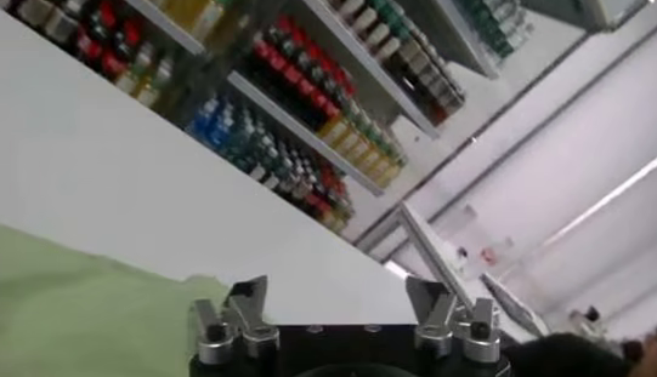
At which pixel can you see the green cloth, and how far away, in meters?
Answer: (57, 327), 0.2 m
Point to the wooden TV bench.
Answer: Not in this picture.
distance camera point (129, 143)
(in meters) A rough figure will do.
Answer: 0.4 m.
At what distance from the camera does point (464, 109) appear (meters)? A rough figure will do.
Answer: 1.7 m.
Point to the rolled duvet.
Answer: Not in this picture.
